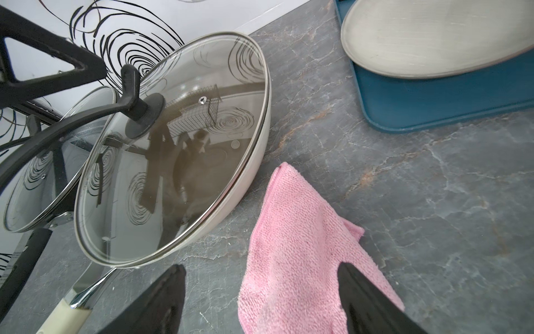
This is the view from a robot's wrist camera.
> How deep is the cloth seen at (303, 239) relative to the fingertips, in the gripper's pointing direction?
6.1 centimeters
> Give the vertical distance between the gripper's pointing direction and the handle seen at (65, 320) in the hand-mounted camera view.
11.2 centimeters down
> What's the camera depth reading for the handle seen at (65, 320)?
17.5 centimeters
> Side of the cloth with respect to the end effector: left or right?
Right
